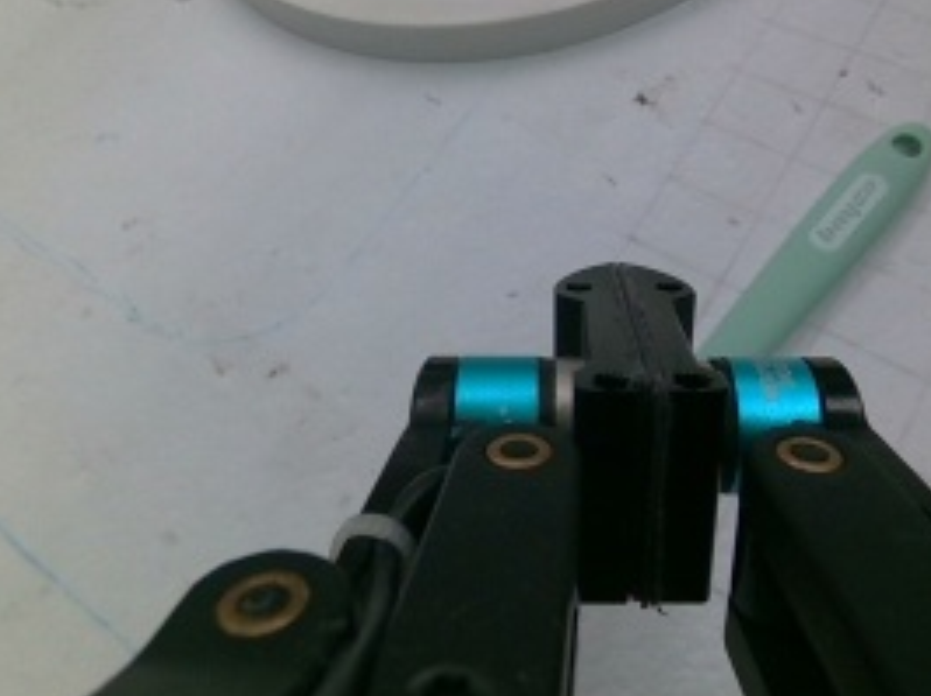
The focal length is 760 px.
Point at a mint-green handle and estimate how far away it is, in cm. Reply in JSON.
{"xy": [866, 201], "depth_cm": 16.8}
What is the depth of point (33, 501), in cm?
16.6
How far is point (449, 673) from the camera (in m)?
0.046
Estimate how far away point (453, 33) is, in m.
0.205
